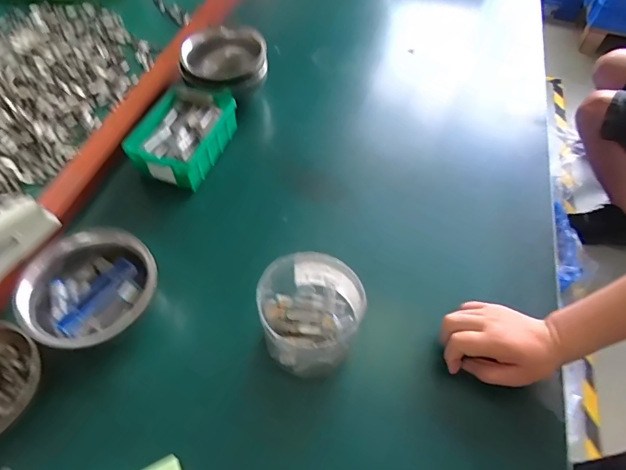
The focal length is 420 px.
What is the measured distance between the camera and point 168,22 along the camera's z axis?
30.62 inches

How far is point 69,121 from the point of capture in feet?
1.999

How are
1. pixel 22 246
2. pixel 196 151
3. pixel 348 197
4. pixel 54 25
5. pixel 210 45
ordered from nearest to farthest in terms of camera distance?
pixel 22 246 → pixel 196 151 → pixel 210 45 → pixel 54 25 → pixel 348 197

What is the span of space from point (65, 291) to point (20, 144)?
0.859 ft

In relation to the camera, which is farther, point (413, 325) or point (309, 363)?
point (413, 325)

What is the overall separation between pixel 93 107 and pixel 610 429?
132.3 cm

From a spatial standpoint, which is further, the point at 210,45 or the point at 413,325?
the point at 413,325

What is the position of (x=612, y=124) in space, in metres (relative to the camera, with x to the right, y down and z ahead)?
(0.791, -0.291, 1.119)

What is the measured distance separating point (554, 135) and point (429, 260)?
0.796 m

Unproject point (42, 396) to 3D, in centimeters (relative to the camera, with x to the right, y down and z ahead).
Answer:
(-29.2, 17.4, 45.7)

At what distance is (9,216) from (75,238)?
105mm

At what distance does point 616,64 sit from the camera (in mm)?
1174

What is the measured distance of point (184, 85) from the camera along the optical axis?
0.600m

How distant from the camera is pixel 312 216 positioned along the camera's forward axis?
39.68 inches

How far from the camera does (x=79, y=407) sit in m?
0.471

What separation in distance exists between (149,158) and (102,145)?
9.2 centimetres

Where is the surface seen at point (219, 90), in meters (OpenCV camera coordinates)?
(-0.135, -0.209, 0.611)

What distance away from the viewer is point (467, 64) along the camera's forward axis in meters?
1.268

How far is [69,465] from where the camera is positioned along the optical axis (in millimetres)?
449

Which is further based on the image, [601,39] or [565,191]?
[601,39]

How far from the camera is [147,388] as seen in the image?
508mm

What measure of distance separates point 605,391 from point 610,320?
872 millimetres

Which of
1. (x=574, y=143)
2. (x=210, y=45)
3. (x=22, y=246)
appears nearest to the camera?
(x=22, y=246)
